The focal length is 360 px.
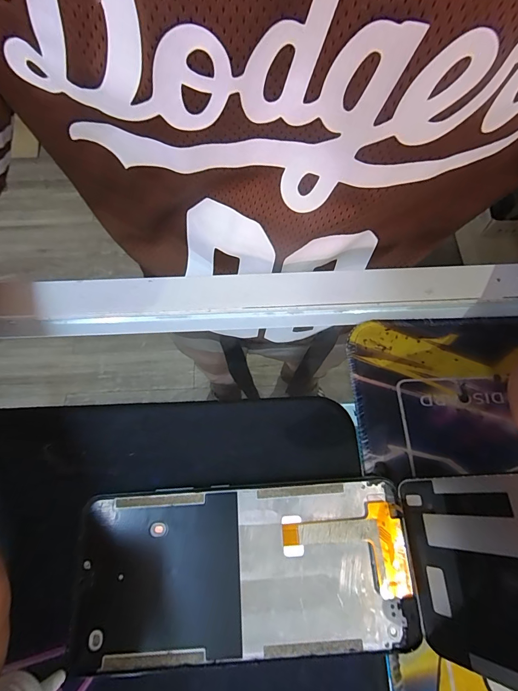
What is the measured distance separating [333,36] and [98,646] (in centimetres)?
27.3

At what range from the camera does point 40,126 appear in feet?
0.710

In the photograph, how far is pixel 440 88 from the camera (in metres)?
0.142

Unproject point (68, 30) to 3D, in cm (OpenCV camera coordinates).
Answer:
(-7.7, -12.8, 14.5)

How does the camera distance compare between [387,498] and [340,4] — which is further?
[387,498]

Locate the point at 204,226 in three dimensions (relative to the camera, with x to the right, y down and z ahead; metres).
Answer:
(-0.038, -0.084, 0.252)

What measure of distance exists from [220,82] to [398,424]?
19.1 cm

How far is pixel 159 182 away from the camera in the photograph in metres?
0.224

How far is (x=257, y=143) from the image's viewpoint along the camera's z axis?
0.600 ft

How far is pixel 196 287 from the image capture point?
0.783 ft

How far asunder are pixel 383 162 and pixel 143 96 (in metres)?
0.114

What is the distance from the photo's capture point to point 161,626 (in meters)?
0.164

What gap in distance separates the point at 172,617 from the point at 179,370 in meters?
1.183

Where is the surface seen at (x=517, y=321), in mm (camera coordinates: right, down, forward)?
(164, -15, 226)

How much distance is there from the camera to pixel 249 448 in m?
0.202

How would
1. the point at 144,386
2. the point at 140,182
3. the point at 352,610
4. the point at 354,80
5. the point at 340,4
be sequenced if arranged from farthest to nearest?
the point at 144,386 → the point at 140,182 → the point at 352,610 → the point at 354,80 → the point at 340,4

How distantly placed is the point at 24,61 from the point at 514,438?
1.060 feet

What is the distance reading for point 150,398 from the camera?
125.9 cm

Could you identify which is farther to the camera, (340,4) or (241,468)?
(241,468)

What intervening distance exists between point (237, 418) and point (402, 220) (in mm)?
166

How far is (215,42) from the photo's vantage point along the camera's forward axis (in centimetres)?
13.4

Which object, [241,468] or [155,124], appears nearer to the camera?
[155,124]

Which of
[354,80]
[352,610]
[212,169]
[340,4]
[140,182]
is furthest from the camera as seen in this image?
[140,182]
